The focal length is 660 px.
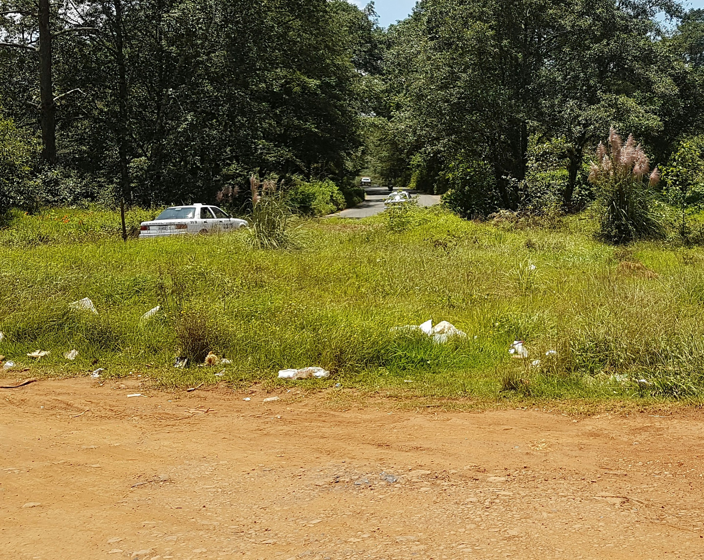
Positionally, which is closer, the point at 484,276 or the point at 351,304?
the point at 351,304

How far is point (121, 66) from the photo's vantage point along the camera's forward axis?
30714 mm

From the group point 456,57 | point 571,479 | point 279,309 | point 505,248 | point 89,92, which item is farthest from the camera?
point 89,92

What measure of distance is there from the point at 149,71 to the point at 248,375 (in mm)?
27988

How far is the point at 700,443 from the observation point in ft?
16.8

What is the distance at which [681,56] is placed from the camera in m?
30.0

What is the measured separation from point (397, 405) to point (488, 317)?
8.66 ft

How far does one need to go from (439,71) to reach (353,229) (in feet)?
24.8

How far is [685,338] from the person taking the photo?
6.85m

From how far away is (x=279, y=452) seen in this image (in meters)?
5.30

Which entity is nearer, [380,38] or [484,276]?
[484,276]

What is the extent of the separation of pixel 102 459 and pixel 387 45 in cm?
6866

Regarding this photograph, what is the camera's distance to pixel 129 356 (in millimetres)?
7908

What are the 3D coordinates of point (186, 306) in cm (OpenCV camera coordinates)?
(-222, 34, 906)

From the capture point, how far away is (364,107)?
48636mm

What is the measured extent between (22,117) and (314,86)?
14.5 m

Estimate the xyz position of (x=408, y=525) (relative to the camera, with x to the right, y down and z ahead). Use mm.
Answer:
(337, 1449, 3979)

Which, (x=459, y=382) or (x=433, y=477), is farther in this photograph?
(x=459, y=382)

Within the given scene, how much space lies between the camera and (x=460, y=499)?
4316 millimetres

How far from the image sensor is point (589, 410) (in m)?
6.01

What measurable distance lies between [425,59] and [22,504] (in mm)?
23992

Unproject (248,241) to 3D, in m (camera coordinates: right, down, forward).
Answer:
(-2.23, -0.84, 14.38)

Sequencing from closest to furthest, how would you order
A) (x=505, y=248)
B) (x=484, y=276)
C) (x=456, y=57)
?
1. (x=484, y=276)
2. (x=505, y=248)
3. (x=456, y=57)
